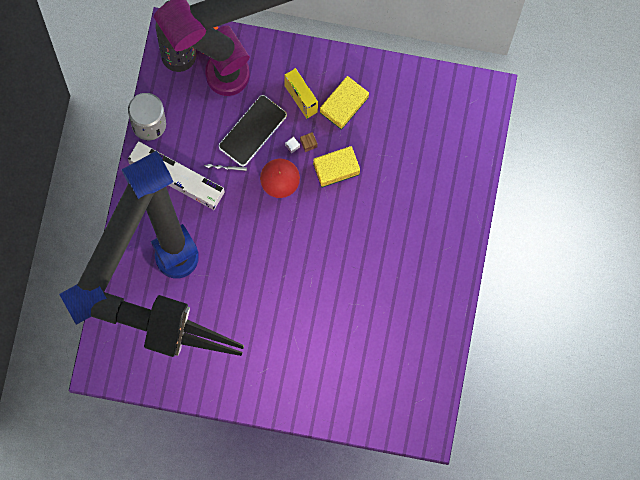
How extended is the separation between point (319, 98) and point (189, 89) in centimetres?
27.9

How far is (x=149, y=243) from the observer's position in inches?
167.96

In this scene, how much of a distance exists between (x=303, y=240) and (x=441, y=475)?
3.266 ft

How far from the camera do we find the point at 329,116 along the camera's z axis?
4305 mm

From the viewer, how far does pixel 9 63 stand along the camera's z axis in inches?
171.30

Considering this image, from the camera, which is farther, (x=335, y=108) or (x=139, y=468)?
(x=139, y=468)

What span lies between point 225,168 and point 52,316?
38.54 inches

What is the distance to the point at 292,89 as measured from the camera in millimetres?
4287

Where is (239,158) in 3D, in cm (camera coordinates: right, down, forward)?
(-17.1, -17.3, 430.3)

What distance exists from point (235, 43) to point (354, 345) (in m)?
0.67

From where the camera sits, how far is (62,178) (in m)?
5.17

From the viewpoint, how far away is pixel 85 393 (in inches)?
165.04

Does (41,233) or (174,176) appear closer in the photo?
(174,176)

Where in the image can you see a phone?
(252, 130)

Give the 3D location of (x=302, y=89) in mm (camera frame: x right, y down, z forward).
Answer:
(-37, -317, 4265)

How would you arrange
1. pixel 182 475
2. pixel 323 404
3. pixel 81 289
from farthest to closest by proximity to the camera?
1. pixel 182 475
2. pixel 323 404
3. pixel 81 289

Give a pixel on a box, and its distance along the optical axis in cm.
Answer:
(301, 93), 426.3 cm

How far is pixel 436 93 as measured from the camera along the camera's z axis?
4.35 meters

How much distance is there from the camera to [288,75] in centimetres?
427.1
